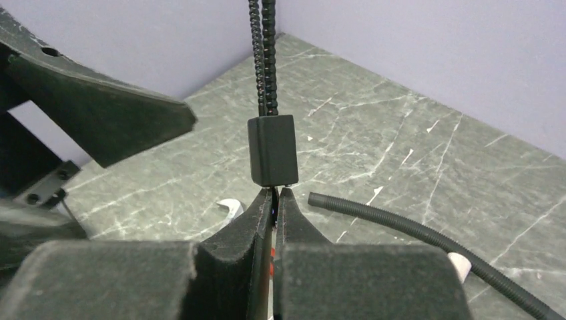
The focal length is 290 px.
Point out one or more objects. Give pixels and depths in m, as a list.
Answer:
- black ribbed hose (427, 233): 0.458 m
- block (272, 150): 0.127 m

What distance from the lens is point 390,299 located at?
29mm

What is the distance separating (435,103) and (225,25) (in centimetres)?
54.2

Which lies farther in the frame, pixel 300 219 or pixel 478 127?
pixel 478 127

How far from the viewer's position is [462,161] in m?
0.558

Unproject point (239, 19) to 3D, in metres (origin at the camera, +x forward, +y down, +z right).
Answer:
(0.754, -0.364, -0.128)

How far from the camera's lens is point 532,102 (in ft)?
1.732

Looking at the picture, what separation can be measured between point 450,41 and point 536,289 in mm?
448

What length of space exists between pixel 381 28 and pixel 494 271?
523 millimetres

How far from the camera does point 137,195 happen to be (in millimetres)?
564

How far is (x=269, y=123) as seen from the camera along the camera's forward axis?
0.420 ft

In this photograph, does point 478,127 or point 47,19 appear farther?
point 478,127

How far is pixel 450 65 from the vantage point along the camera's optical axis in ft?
1.944

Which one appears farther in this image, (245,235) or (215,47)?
(215,47)

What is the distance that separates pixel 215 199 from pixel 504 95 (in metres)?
0.590

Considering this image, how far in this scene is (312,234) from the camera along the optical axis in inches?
3.40

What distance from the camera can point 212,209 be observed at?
534 mm

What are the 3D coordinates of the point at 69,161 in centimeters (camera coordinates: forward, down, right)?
(16.8, 0.1, -12.8)
